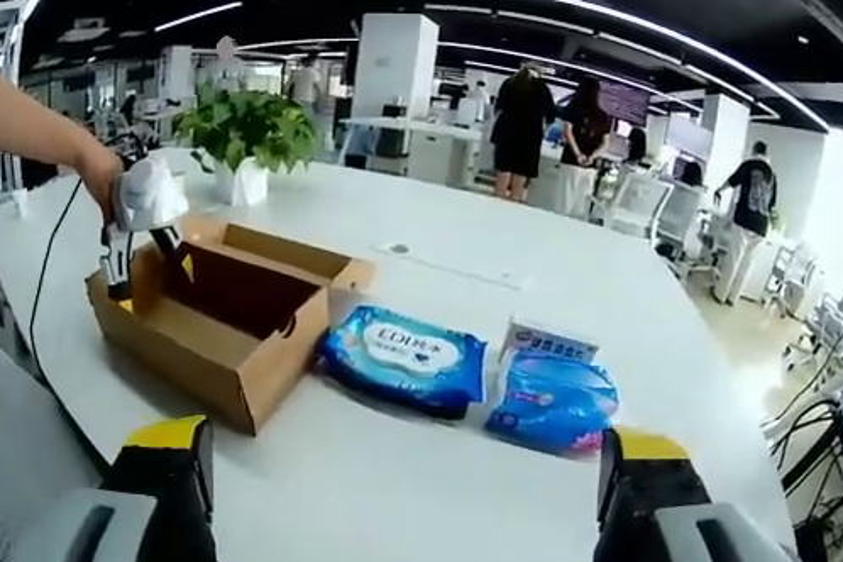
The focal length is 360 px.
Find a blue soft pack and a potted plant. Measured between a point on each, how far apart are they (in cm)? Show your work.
Blue soft pack: pixel (405, 361), depth ≈ 37.0 cm
Potted plant: pixel (254, 132), depth ≈ 75.3 cm
Difference across the image ≈ 54.1 cm
Depth difference = 75.3 - 37.0 = 38.3 cm
Total distance = √(difference across the image² + depth difference²) = √(54.1² + 38.3²) = 66.3 cm
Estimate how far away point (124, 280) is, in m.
0.32
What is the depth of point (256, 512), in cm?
22.1
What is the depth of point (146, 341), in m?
0.30
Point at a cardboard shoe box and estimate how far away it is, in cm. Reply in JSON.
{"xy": [232, 332], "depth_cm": 41.7}
